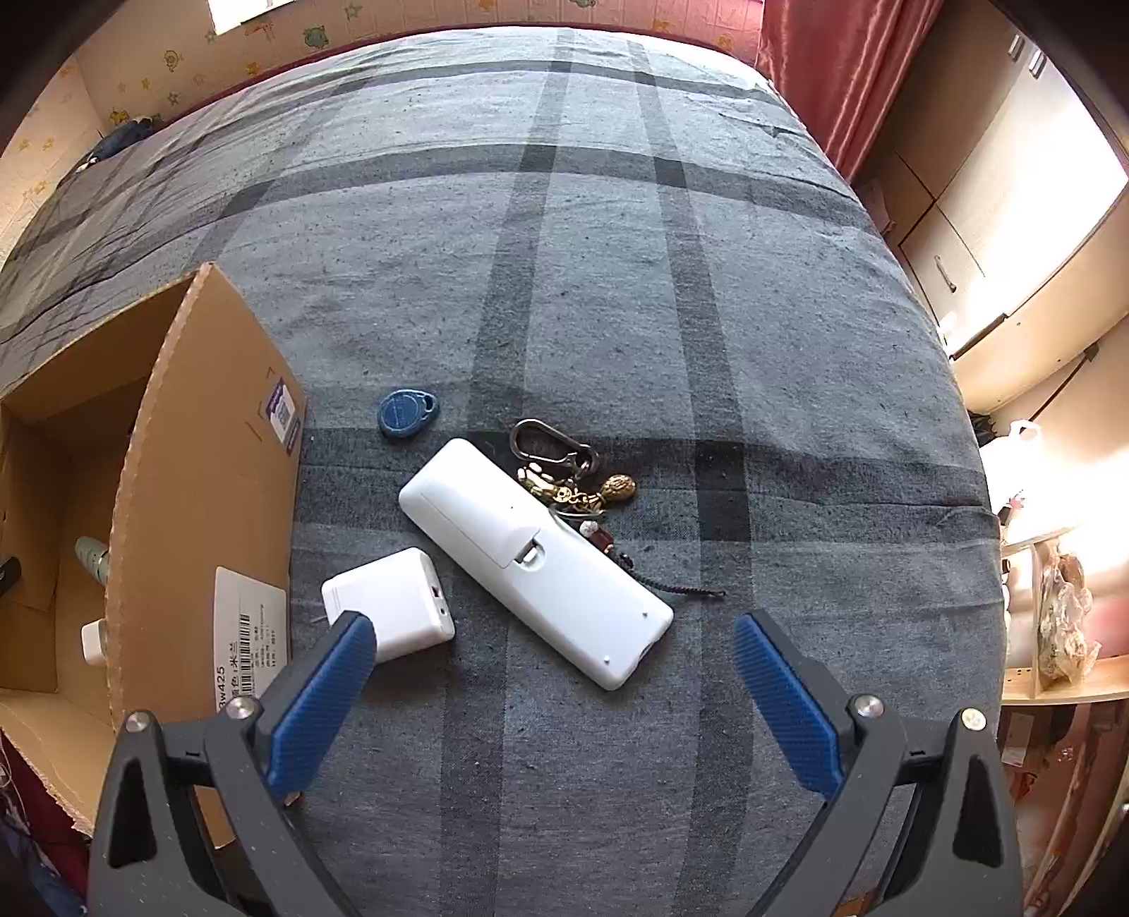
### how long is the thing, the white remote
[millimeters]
132 mm

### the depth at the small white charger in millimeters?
171 mm

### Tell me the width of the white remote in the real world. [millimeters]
44 mm

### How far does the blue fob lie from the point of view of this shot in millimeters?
214 mm

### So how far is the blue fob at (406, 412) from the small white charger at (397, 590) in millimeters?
94 mm

